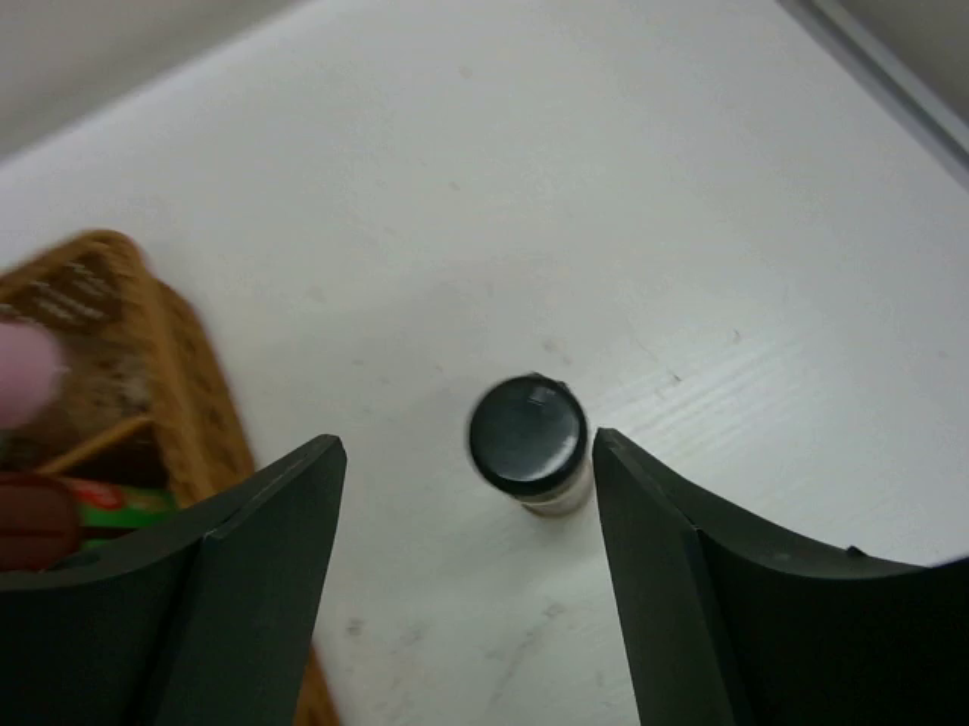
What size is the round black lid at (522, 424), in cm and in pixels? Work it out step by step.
True span ≈ 3.9 cm
Edges: (501, 382), (554, 488)
Span in pixels = √((554 - 501)² + (488 - 382)²) = 119 px
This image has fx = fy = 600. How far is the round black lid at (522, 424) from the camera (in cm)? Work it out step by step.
Distance from the camera = focal length · true span / span in pixels = 600 · 3.9 / 119 = 19.7 cm
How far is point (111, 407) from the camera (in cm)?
29.4
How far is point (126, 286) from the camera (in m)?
0.309
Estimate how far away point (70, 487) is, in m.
0.238
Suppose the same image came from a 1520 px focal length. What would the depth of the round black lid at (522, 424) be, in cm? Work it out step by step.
Distance from the camera = focal length · true span / span in pixels = 1520 · 3.9 / 119 = 49.8 cm
